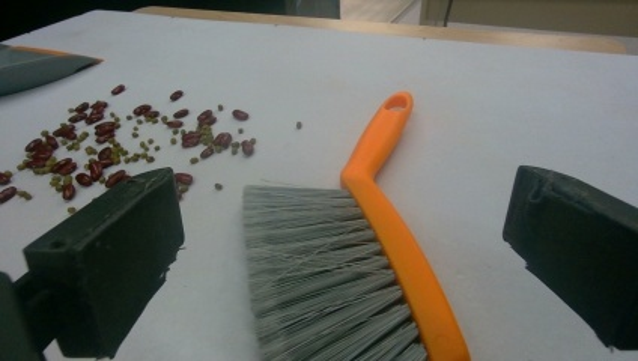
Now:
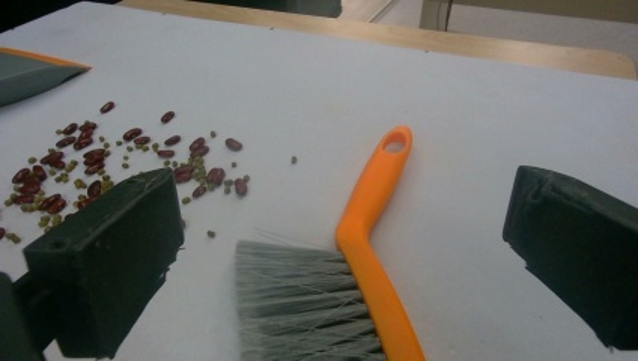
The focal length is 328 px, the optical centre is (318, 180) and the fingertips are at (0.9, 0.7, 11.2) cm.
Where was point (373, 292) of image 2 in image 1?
[381, 221]
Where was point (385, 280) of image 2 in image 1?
[393, 210]
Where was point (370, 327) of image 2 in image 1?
[379, 247]
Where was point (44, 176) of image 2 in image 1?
[56, 146]
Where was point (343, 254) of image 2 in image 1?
[350, 192]
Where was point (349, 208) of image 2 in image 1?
[355, 156]
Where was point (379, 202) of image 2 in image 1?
[384, 150]
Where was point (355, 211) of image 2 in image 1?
[361, 157]
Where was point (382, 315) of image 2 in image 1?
[392, 237]
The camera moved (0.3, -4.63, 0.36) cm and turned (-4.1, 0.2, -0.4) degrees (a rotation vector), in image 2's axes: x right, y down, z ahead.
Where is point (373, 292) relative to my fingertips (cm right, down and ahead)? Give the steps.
Same point in image 1: (381, 221)
Lens distortion: small
Without the rotation = (381, 221) rotated by (4.1, -0.2, 0.4) degrees = (379, 198)
Disparity in y = 198 - 292 = -94 px
Pixels from centre = 198 - 180 = 18 px
Depth = (focal length * move down - pixels from centre * move ahead) / disparity = (328 * (-4.63) - 18 * 0.36) / (-94) = (-1518.64 - 6.48) / (-94) = -1525.12 / (-94) = 16.2 cm
Right of the camera = (x - centre x) * depth / focal length = (373 - 318) * 16.2 / 328 = 2.7 cm
Down from the camera = (y - centre y) * depth / focal length = (292 - 180) * 16.2 / 328 = 5.5 cm
Offset = (right, down, depth) - fingertips = (2.7, 5.5, 16.2) - (0.9, 0.7, 11.2) = (1.8, 4.8, 5.0) cm
Is that point where the fingertips would close? no
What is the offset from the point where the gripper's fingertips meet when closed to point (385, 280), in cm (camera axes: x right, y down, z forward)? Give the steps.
Same point in image 1: (393, 210)
Lens distortion: small
Without the rotation = (393, 210) rotated by (4.1, -0.2, 0.4) degrees = (391, 187)
Disparity in y = 187 - 280 = -93 px
Pixels from centre = 187 - 180 = 7 px
Depth = (focal length * move down - pixels from centre * move ahead) / disparity = (328 * (-4.63) - 7 * 0.36) / (-93) = (-1518.64 - 2.52) / (-93) = -1521.16 / (-93) = 16.4 cm
Right of the camera = (x - centre x) * depth / focal length = (385 - 318) * 16.4 / 328 = 3.3 cm
Down from the camera = (y - centre y) * depth / focal length = (280 - 180) * 16.4 / 328 = 5.0 cm
Offset = (right, down, depth) - fingertips = (3.3, 5.0, 16.4) - (0.9, 0.7, 11.2) = (2.4, 4.3, 5.2) cm
Is that point where the fingertips would close? no
